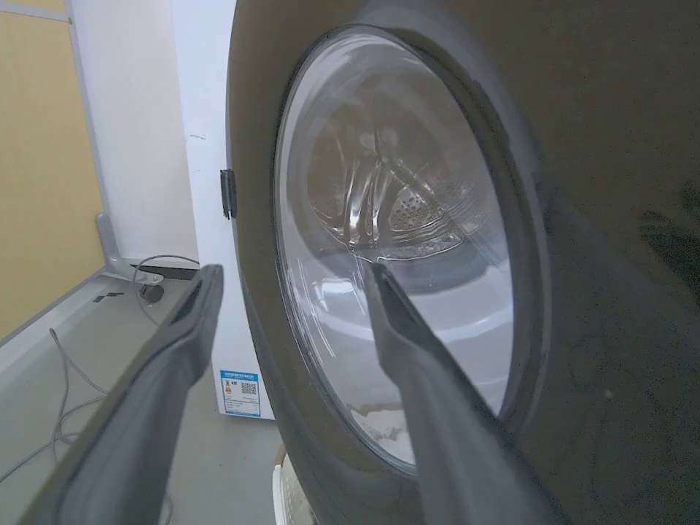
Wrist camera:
Prompt: I need to know: is the point at x=142, y=261 nearer the camera than the blue sticker at x=241, y=391 is?
Response: no

Prompt: Taking depth into account, what's the distance between the blue sticker at x=241, y=391 and the point at x=224, y=35 (millimetres)?
Response: approx. 557 mm

Prompt: What distance separates the point at x=142, y=261 from the point at x=226, y=502 (millimetres)?
Response: approx. 826 mm

Prompt: Quick one: depth of the point at x=71, y=360 (millimetres)?
Response: approx. 788 mm

Prompt: How far is the point at x=14, y=441 from me, looking through this camera (millimetres)?
Response: approx. 589 mm

